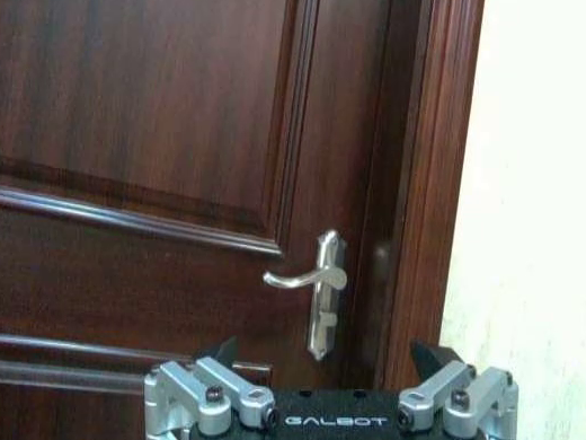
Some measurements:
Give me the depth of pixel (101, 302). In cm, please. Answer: 50.6cm.
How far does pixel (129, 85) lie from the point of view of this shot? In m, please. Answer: 0.508m.
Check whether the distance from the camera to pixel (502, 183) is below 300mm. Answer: No.
